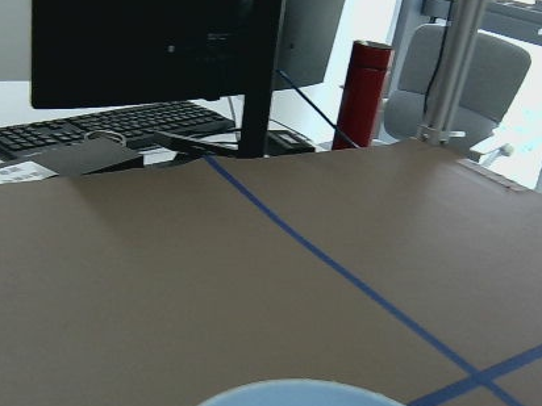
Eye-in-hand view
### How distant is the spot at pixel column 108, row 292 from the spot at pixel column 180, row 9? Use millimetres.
435 millimetres

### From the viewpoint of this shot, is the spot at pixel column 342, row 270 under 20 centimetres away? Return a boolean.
false

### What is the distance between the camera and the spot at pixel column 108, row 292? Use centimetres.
45.7 centimetres

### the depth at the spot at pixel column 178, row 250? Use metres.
0.533 metres

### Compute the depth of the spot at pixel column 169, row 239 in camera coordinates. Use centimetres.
54.7 centimetres

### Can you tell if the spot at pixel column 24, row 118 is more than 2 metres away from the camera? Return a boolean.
false

